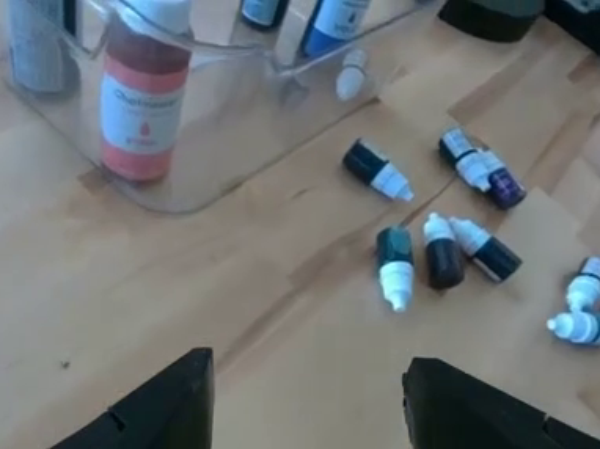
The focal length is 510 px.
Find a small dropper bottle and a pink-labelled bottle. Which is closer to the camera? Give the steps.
Small dropper bottle: pixel (446, 273), depth ~ 27.9 cm
Pink-labelled bottle: pixel (146, 65), depth ~ 20.6 cm
Comparison: 20.6 < 27.9
Closer: pink-labelled bottle
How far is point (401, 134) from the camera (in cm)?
35.6
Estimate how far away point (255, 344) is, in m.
0.24
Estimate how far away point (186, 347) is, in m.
0.23
